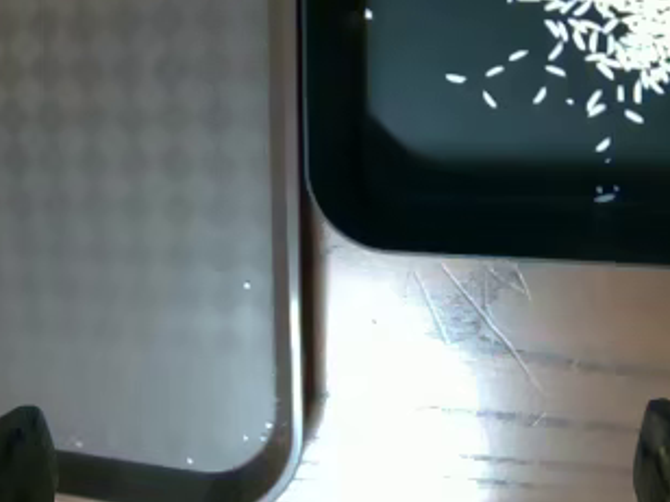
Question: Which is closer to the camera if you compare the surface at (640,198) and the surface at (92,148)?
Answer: The surface at (640,198)

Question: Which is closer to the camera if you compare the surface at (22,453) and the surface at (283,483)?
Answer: The surface at (22,453)

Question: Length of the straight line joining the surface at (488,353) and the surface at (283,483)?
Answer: 9.4 cm

